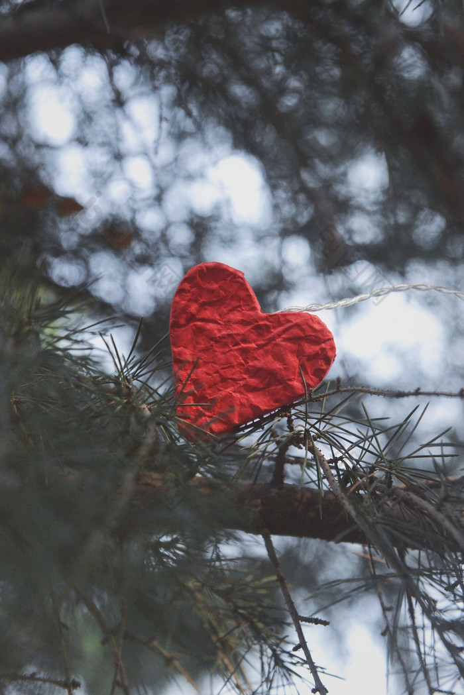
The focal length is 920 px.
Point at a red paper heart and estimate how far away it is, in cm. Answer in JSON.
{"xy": [239, 350], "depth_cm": 41.4}
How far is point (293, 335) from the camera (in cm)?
40.8
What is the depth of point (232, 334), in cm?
41.6
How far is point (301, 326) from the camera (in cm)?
40.7
